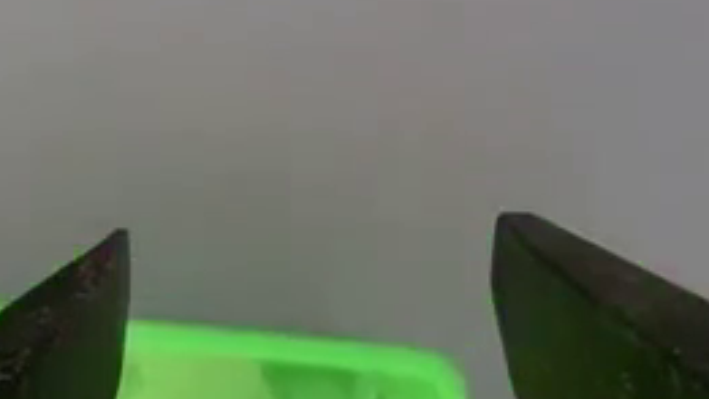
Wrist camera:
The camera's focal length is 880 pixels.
Camera-wise, the surface at (110, 394) or the surface at (327, 310), which is closer?
The surface at (110, 394).
Which is the closer of the two, the surface at (44, 153) or the surface at (569, 348)?
The surface at (569, 348).
does the camera sit more than 10 centimetres from the surface at (425, 291)
Yep.
